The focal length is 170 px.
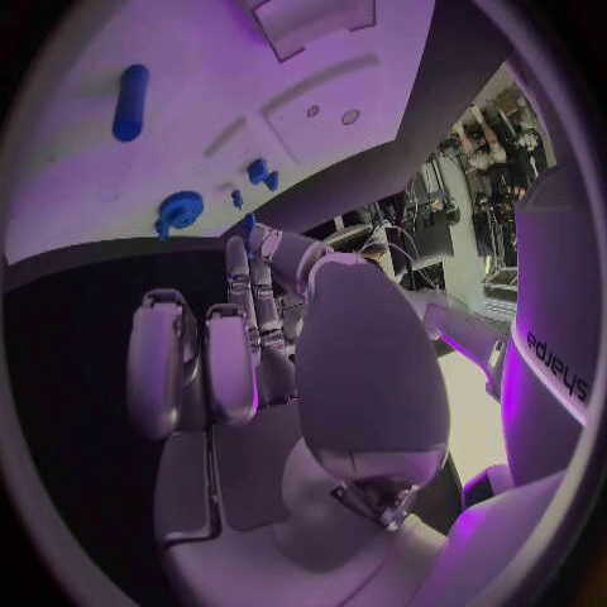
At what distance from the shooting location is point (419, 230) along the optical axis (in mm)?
1191

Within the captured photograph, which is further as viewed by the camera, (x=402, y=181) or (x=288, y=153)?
(x=402, y=181)

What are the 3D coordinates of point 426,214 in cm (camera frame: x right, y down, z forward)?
(108.5, -60.3, 114.1)

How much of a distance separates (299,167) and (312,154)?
2.9cm

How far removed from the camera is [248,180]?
0.677 feet

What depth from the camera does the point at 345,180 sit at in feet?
1.083

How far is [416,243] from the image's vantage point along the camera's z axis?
1.214 meters

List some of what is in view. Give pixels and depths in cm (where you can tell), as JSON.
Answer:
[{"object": "cylinder", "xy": [130, 103]}, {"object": "gear", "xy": [181, 209], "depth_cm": 17.6}]

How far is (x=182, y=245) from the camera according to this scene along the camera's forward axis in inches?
13.39

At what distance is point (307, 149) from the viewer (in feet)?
0.622

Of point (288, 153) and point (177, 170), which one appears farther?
point (288, 153)

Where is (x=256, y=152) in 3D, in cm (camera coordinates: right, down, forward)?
(-4.9, -13.6, 16.0)

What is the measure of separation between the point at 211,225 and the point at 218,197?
0.091 metres

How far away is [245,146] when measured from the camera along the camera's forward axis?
0.478 feet

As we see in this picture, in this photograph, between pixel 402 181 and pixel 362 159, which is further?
pixel 402 181

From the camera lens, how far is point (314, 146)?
0.185 meters

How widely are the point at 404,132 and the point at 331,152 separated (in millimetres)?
134

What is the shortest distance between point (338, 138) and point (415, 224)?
1430 mm
